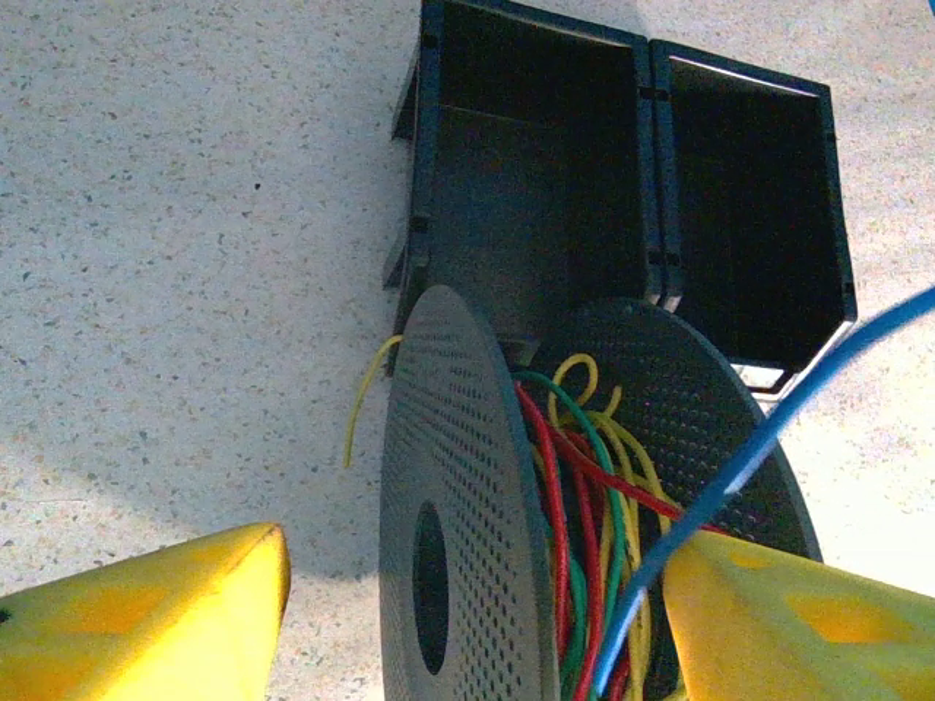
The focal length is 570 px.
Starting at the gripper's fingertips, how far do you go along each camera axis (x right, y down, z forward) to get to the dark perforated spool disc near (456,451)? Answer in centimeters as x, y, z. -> (-0.4, -0.6, 6.2)
